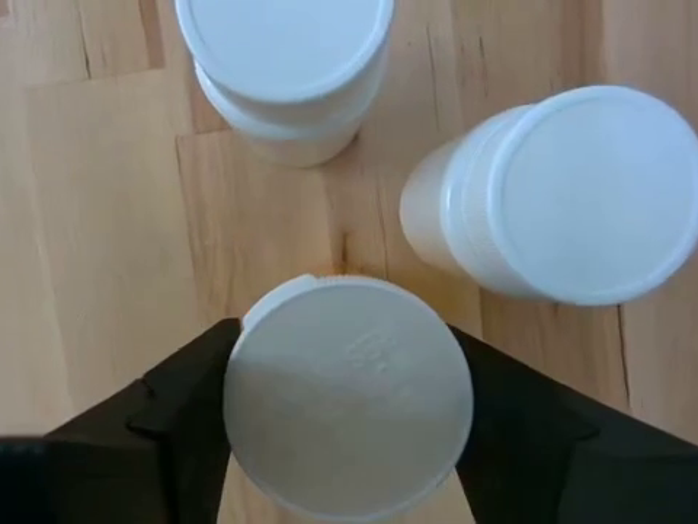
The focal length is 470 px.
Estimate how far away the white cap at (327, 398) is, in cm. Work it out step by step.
Physical span: about 4.4 cm
Endpoints: (224, 398), (471, 398)
Apparent span = 471 - 224 = 247 px
Depth = focal length * physical span / apparent span = 470 * 4.4 / 247 = 8.4 cm
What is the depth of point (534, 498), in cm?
6.8
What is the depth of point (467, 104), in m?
0.141
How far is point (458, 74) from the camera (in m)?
0.141
